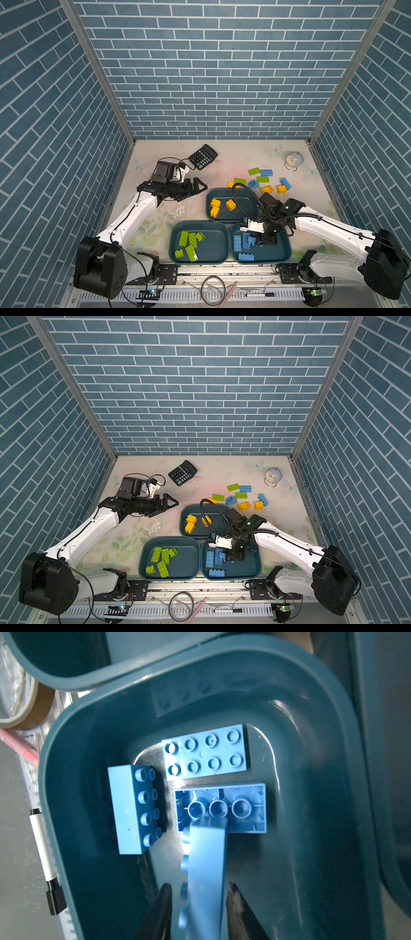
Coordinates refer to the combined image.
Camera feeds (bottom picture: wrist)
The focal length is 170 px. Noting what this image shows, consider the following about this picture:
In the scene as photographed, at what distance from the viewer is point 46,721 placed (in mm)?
162

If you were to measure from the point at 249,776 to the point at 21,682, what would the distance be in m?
0.230

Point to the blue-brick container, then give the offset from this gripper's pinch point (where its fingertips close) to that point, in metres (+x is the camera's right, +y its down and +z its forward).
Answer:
(47, 797), offset (-0.089, -0.048, 0.007)

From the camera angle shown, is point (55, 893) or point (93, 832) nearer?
point (93, 832)

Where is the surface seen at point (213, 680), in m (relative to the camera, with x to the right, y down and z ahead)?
(0.004, -0.050, 0.091)

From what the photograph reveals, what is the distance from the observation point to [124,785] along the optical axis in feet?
0.403

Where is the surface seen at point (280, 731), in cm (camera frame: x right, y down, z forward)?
(5.0, -3.4, 12.3)

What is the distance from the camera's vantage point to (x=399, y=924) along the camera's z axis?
0.438 feet

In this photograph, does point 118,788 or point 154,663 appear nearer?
point 154,663

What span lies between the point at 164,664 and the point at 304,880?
6.17 inches

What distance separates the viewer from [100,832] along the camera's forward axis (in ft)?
0.431

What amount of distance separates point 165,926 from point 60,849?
8.1 centimetres

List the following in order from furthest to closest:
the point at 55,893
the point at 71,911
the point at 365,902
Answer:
the point at 55,893
the point at 71,911
the point at 365,902

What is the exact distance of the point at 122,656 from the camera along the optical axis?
0.481 feet

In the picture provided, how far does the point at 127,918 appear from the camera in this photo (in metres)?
0.136

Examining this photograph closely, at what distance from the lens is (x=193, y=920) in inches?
3.45

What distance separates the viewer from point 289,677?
0.258ft

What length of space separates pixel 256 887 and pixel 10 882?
28.7 centimetres

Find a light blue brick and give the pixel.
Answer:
(208, 861)
